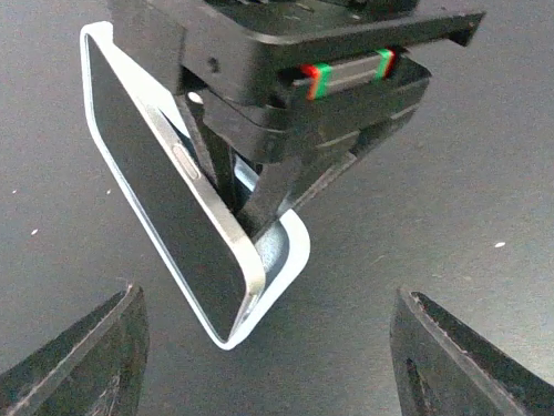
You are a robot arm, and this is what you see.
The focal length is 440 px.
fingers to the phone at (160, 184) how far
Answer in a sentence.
Distance is 9.8 centimeters.
